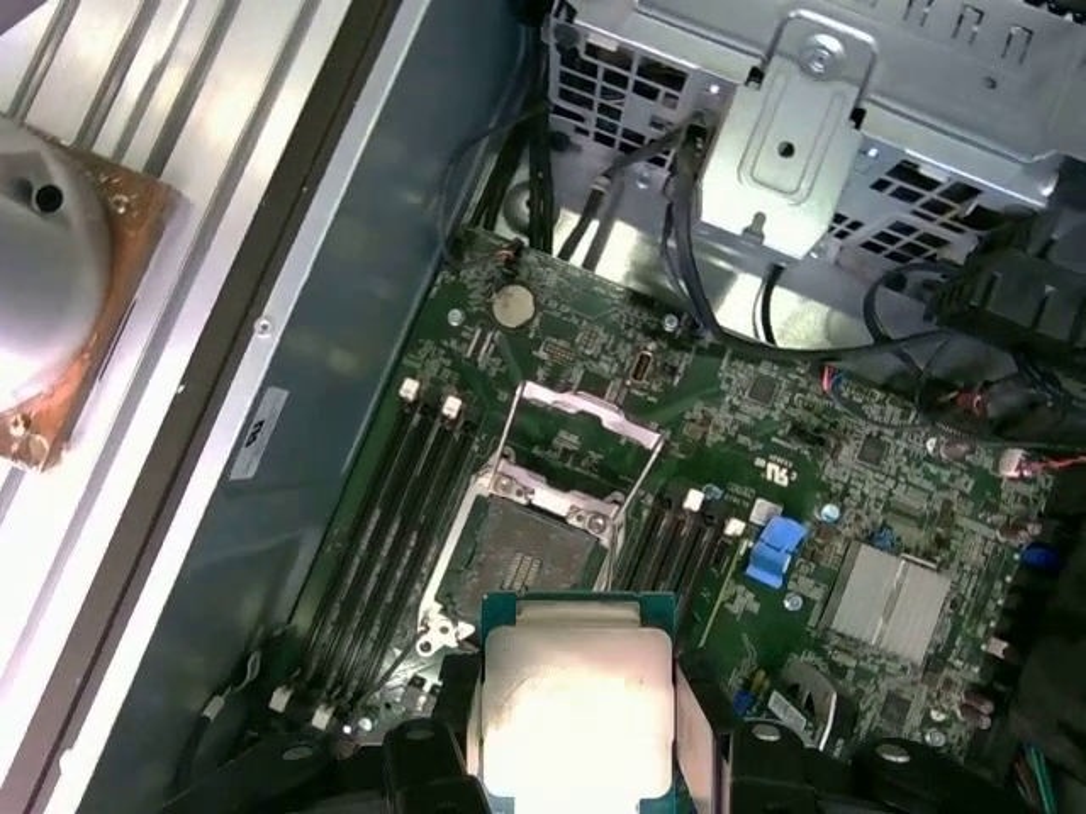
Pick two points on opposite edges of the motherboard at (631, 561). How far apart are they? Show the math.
Actual size ≈ 30.6 cm
Edges: (358, 455), (982, 698)
Size in the image = √((982 − 358)² + (698 − 455)²) = 670 px
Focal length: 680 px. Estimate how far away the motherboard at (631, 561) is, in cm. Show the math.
Depth = focal length × actual size ÷ size in the image = 680 × 30.6 ÷ 670 = 31.1 cm
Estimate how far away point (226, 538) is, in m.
0.210
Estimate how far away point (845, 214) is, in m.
0.301
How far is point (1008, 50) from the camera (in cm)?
24.0
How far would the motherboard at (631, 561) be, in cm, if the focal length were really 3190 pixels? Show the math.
Depth = focal length × actual size ÷ size in the image = 3190 × 30.6 ÷ 670 = 145.7 cm
